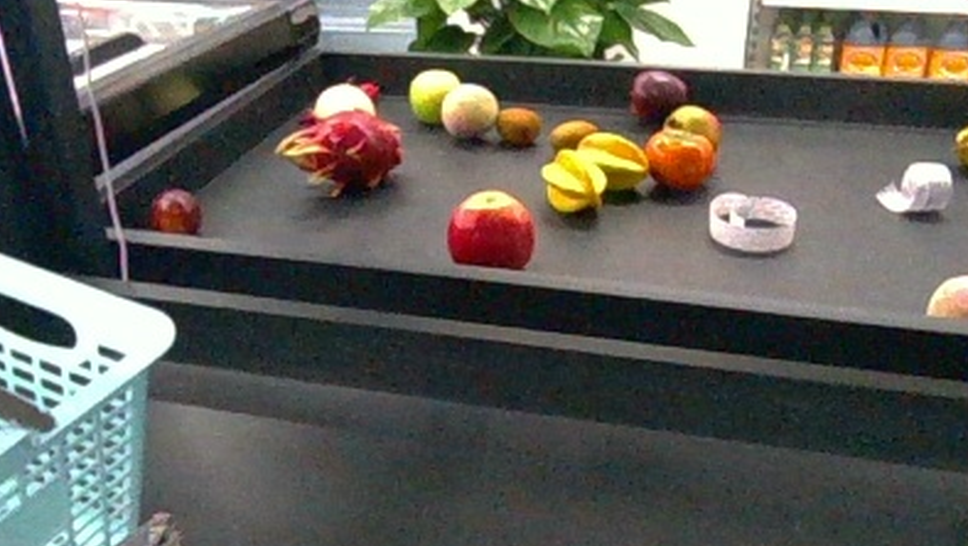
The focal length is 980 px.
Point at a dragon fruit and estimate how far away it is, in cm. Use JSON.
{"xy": [347, 148], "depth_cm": 126.3}
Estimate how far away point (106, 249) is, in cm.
101.4
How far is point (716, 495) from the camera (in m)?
0.738
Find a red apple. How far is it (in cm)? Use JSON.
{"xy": [490, 227], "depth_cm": 107.3}
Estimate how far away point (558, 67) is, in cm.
158.8
